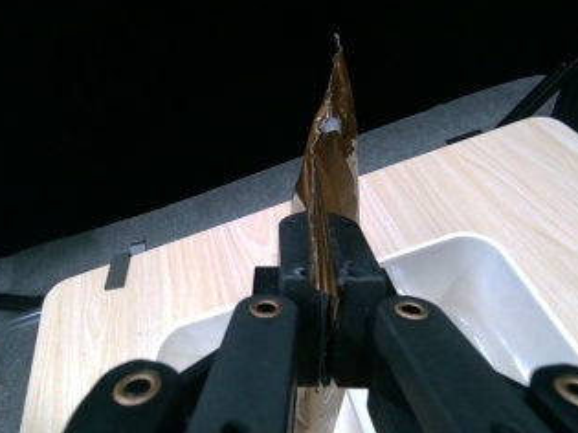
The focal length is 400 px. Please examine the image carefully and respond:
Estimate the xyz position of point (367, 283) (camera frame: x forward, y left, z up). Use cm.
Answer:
(7.8, -1.5, -1.3)

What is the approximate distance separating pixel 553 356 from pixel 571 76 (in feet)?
4.101

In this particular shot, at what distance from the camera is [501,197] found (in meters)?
0.399

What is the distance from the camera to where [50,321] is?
0.404m

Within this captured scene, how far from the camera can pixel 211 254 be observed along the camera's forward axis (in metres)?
0.421

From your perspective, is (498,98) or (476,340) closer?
(476,340)

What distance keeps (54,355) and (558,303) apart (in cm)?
44.9

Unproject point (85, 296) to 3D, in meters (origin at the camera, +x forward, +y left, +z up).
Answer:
(0.418, 0.218, -0.085)

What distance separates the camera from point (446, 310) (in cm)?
32.1

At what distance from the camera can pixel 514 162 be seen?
42.5 cm

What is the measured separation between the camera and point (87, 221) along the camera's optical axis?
1.166 metres

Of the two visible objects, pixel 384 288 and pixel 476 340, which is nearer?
pixel 384 288

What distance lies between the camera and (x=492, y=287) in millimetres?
275

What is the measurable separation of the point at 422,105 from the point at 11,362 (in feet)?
4.808

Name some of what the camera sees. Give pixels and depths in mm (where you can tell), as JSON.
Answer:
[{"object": "tray", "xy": [476, 298], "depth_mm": 297}, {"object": "pouch", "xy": [331, 178]}]

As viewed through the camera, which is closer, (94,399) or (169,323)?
(94,399)

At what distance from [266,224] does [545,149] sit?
30.6cm

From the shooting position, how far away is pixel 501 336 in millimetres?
283
